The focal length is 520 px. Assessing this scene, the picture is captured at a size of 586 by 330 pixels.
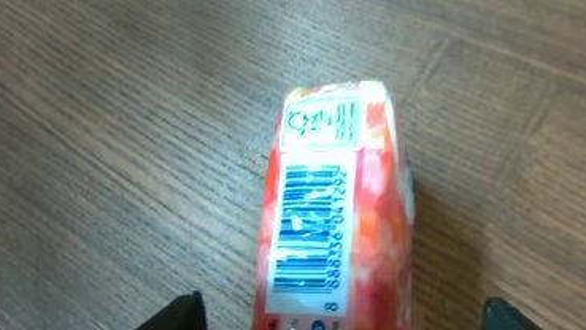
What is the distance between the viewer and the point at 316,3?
18.4 cm

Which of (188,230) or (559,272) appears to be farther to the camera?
(188,230)

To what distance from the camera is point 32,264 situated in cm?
18.2

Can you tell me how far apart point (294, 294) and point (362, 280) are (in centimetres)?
1.3

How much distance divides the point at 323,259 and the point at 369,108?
0.03 meters

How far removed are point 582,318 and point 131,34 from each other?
181 mm

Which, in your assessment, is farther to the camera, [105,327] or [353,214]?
[105,327]

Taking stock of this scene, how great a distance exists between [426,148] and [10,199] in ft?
0.48

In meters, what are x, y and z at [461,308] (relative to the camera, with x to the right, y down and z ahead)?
(0.046, 0.039, 0.138)

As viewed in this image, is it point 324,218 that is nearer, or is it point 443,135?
point 324,218

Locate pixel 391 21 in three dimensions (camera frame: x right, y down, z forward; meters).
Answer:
(0.034, -0.050, 0.173)

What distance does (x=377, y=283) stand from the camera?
97 mm

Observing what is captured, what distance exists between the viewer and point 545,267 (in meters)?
0.14

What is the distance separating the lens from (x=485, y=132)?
0.15 m

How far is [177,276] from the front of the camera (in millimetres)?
165

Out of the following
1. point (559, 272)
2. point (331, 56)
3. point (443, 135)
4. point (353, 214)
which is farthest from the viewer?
point (331, 56)

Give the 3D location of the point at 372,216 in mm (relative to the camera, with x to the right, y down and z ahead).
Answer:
(16, 10, 100)

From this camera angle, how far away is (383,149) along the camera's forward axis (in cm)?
10.3

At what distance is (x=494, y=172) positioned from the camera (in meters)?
0.15

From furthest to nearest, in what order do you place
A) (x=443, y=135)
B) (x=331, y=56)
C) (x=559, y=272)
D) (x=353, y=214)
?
(x=331, y=56), (x=443, y=135), (x=559, y=272), (x=353, y=214)

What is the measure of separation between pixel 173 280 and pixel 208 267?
0.01 metres

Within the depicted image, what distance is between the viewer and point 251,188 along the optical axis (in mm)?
168

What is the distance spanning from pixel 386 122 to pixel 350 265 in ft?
0.10
